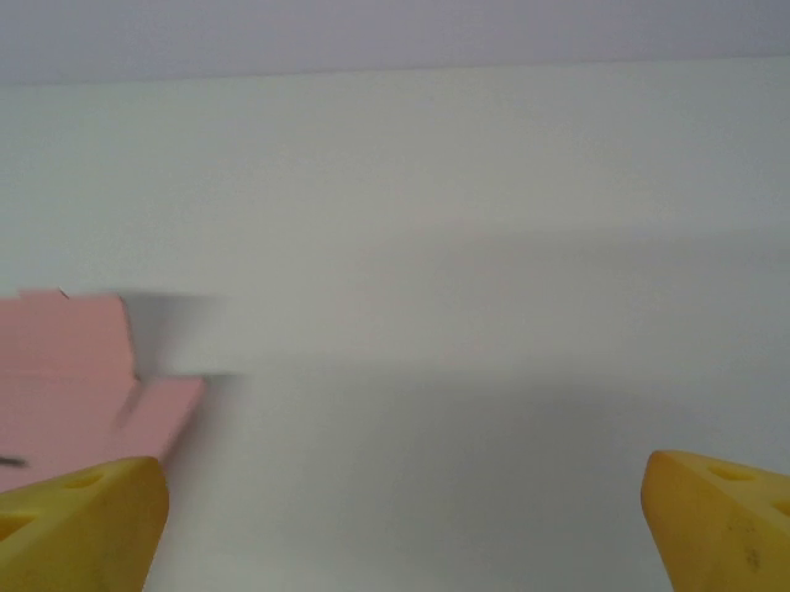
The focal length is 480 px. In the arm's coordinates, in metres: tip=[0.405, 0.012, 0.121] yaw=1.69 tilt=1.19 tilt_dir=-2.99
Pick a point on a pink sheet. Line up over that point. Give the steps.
Pink sheet: at (68, 382)
Going straight down, the gripper lands at: (426, 587)
Error right in the picture ≈ -0.175 m
Error up in the picture ≈ 0.092 m
Picture right, in the arm's axes = (cos(yaw), sin(yaw)) = (cos(1.69), sin(1.69)) = (-0.119, 0.993)
Picture up, in the arm's axes = (-sin(yaw), cos(yaw)) = (-0.993, -0.119)
Move = error right × picture right + error up × picture up = -0.175 × (-0.119, 0.993) + 0.092 × (-0.993, -0.119) = (-0.071, -0.185) m
Target = tip + move = (0.405, 0.012) + (-0.071, -0.185) = (0.334, -0.173) m
Distance to move = √((-0.071)² + (-0.185)²) = 0.198 m
Lined up to begin with (within 0.02 m)? 0.198 ≥ 0.02, so no
